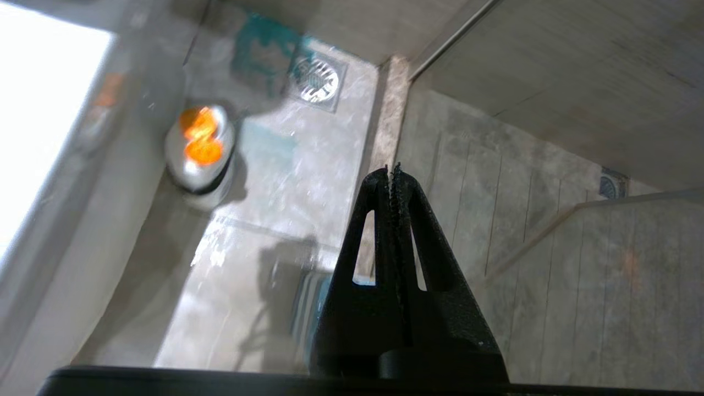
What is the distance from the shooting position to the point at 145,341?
497 millimetres

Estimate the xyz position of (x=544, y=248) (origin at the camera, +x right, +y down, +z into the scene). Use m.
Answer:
(0.408, 0.105, 0.750)

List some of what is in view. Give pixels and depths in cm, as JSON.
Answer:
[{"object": "floor drain", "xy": [316, 80], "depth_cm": 65.3}, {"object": "holder", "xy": [308, 313], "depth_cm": 45.0}]

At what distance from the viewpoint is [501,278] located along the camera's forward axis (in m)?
0.70

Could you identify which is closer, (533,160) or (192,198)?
(192,198)

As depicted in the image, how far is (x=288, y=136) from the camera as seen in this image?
61.8 centimetres

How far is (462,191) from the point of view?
27.55 inches

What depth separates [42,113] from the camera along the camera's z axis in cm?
15.1

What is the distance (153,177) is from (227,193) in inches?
4.27

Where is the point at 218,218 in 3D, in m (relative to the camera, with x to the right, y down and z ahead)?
(-0.215, 0.029, 0.557)

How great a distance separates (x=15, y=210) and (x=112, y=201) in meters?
0.29

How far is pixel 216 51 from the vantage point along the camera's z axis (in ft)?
1.96

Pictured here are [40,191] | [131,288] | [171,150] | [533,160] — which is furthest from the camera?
[533,160]

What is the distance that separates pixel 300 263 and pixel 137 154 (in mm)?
287

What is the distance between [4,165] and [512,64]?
63.2 centimetres

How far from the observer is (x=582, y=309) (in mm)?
755

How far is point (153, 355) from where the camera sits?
49.7 centimetres

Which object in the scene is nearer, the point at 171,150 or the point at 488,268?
the point at 171,150
